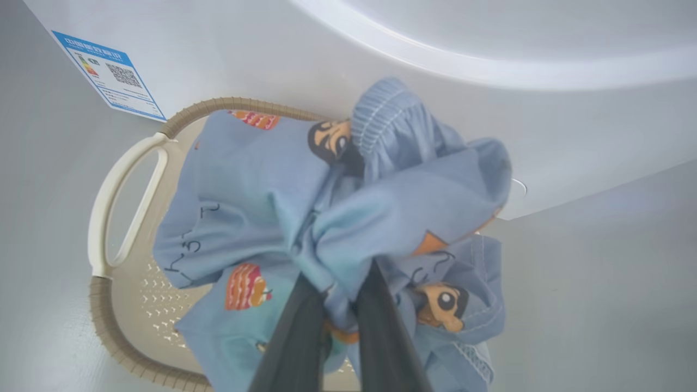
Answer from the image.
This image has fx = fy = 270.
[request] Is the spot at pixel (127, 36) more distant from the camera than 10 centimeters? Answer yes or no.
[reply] Yes
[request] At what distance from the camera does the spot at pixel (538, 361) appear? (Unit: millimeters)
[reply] About 353 millimeters from the camera.
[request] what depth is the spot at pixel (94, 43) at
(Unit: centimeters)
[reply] 19.9 centimeters or so.
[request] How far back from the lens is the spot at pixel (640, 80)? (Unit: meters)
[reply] That's 0.159 meters.
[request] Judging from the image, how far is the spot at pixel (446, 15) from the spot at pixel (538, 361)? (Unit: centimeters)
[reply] I get 44.0 centimeters.
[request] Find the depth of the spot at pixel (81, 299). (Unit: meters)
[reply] About 0.246 meters.
